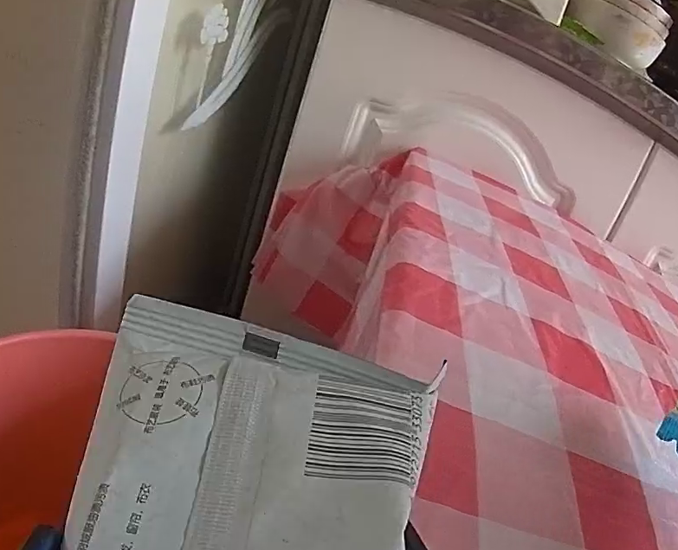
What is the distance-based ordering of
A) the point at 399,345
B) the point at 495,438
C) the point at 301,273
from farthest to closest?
the point at 301,273, the point at 399,345, the point at 495,438

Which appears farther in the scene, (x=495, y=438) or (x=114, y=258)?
(x=114, y=258)

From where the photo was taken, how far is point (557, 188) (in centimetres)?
60.4

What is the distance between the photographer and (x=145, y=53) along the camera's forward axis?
0.311 meters

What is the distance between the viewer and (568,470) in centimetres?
22.0

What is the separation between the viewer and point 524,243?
45.4cm

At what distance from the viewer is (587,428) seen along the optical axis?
254 mm

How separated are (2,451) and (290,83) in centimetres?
57.0

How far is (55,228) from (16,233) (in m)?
0.058

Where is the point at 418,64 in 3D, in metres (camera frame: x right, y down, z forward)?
(0.097, -0.240, 0.569)

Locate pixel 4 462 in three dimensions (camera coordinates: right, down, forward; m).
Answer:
(-0.209, 0.112, 0.272)

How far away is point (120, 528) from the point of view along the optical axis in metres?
0.088

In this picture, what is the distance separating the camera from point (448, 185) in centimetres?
51.4

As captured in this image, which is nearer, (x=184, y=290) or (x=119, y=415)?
(x=119, y=415)

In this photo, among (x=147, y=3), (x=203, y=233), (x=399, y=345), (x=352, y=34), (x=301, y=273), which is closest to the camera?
(x=399, y=345)

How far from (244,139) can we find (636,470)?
0.651 m

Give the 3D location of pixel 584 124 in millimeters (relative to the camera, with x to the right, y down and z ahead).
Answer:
(292, -188, 564)

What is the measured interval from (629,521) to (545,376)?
3.73 inches

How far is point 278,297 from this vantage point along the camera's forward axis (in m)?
0.665

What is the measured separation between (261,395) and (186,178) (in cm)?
52.0

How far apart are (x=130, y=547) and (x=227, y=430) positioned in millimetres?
34

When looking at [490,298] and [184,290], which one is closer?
[490,298]

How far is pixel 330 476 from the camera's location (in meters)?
0.105
